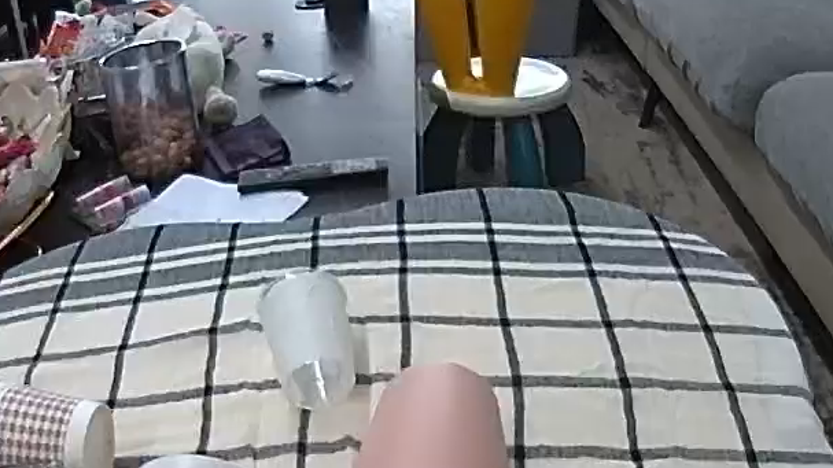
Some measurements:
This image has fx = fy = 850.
A gripper sweeps horizontally across the image from the right edge to the left edge. Which does it pass first, the checked paper cup located at (13, 441) or the small frosted cup located at (305, 335)?

the small frosted cup

Imagine a barrier running down the right edge of the frame. Which would be nearer to it sideways, the small frosted cup located at (305, 335) or the checked paper cup located at (13, 441)?

the small frosted cup

Which of the checked paper cup located at (13, 441) or the small frosted cup located at (305, 335) has the larger y coordinate if y increases downward in the image?

the checked paper cup

Ranking the objects by how close they appear to the image's bottom edge, closest first, does the checked paper cup located at (13, 441) rank above the small frosted cup located at (305, 335)?

yes

